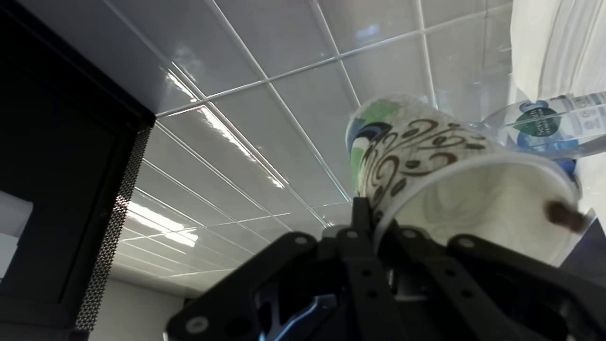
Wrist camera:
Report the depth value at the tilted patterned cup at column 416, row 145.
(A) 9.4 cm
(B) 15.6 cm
B

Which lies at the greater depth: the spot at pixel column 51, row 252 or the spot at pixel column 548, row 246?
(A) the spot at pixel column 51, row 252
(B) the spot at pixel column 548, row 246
A

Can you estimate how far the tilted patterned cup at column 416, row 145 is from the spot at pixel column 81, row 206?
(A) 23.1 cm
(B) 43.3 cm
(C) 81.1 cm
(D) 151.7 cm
B

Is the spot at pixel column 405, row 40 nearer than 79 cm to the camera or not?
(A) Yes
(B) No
A

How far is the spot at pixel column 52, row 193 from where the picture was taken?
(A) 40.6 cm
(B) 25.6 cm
A

